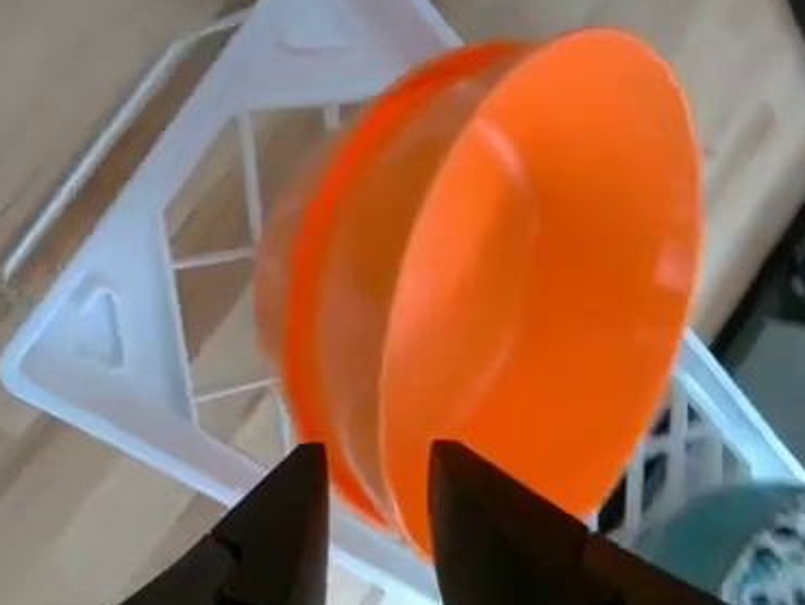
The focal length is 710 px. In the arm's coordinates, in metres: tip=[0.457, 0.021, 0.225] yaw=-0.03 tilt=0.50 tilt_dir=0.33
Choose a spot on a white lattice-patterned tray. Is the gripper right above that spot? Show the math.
White lattice-patterned tray: at (153, 329)
Going straight down, the gripper lands at: (280, 409)
Error right in the image: about -0.014 m
Error up in the image: about 0.011 m
Image right, in the arm's axes = (cos(yaw), sin(yaw)) = (cos(-0.03), sin(-0.03)) = (1.000, -0.030)
Image up, in the arm's axes = (-sin(yaw), cos(yaw)) = (0.030, 1.000)
Move = error right * image right + error up * image up = -0.014 * (1.000, -0.030) + 0.011 * (0.030, 1.000) = (-0.014, 0.011) m
New position = tip + move = (0.457, 0.021) + (-0.014, 0.011) = (0.443, 0.032) m
Distance to move = sqrt((-0.014)^2 + 0.011^2) = 0.018 m
Lined up (within 0.02 m)? 0.018 < 0.02, so yes
